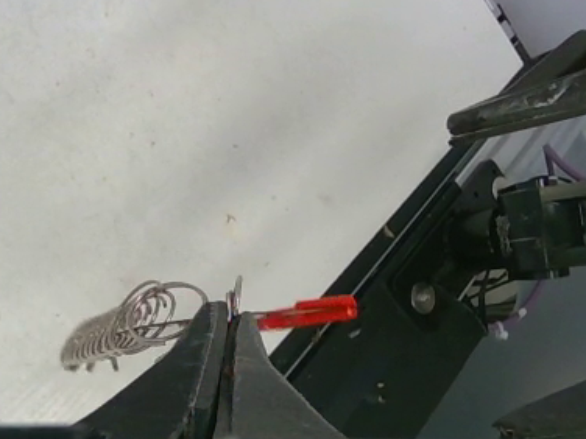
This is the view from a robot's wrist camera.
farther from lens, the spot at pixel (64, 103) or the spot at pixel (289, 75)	The spot at pixel (289, 75)
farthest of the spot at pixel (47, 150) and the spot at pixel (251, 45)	The spot at pixel (251, 45)
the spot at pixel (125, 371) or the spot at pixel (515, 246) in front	The spot at pixel (125, 371)
